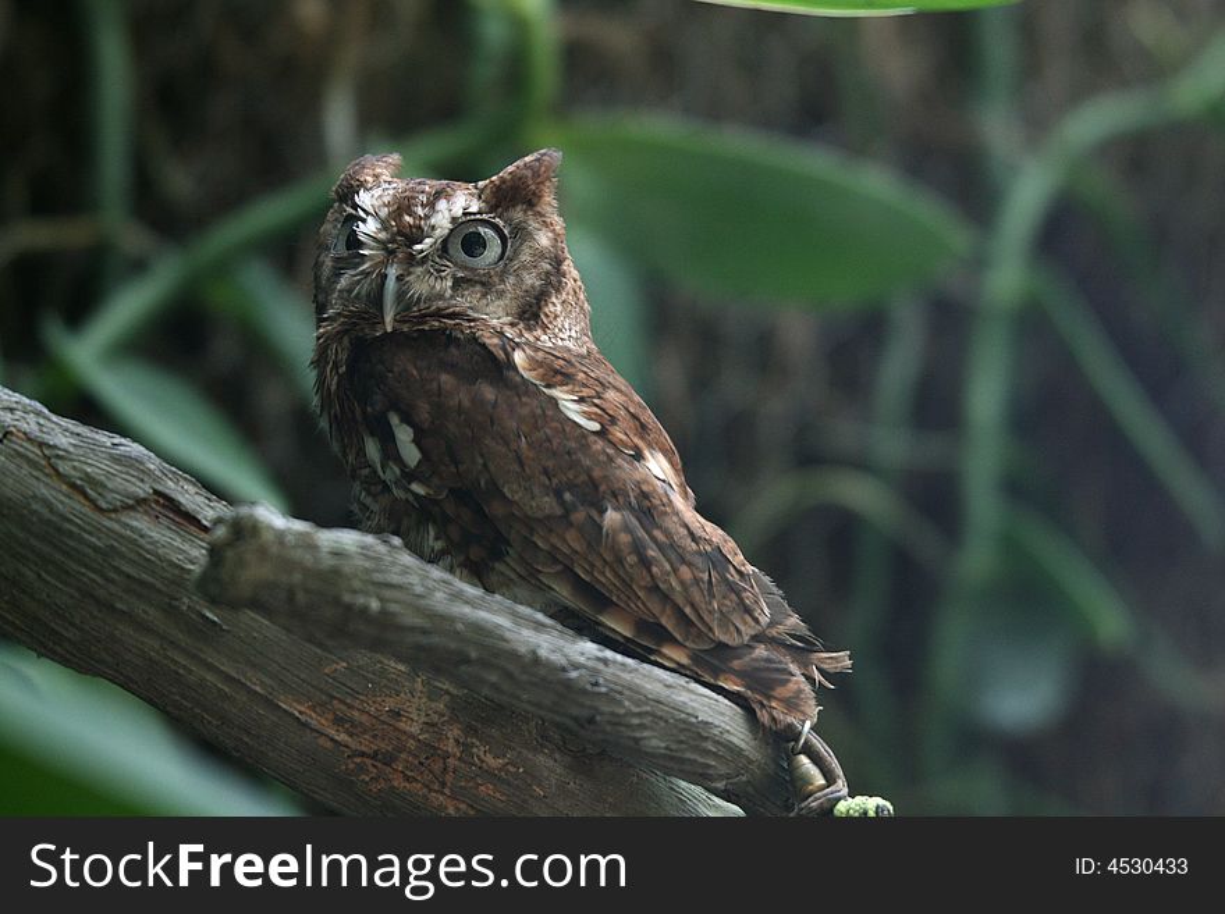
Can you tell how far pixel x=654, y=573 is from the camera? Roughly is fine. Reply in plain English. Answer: In camera coordinates, pixel x=654, y=573 has a depth of 16 inches.
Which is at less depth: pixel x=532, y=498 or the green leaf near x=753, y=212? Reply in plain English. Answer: Comparing how far pixel x=532, y=498 and the green leaf near x=753, y=212 are from the camera, the nearer is pixel x=532, y=498.
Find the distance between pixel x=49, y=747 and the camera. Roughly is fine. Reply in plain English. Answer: The range from the camera to pixel x=49, y=747 is 11 inches.
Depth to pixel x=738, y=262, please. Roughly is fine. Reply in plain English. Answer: The camera sees pixel x=738, y=262 at a depth of 25 inches.
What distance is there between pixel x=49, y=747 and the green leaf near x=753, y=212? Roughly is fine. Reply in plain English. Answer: The distance separating pixel x=49, y=747 and the green leaf near x=753, y=212 is roughly 16 inches.
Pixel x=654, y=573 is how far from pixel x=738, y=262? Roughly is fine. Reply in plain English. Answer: A string stretched from pixel x=738, y=262 to pixel x=654, y=573 would measure 10 inches.
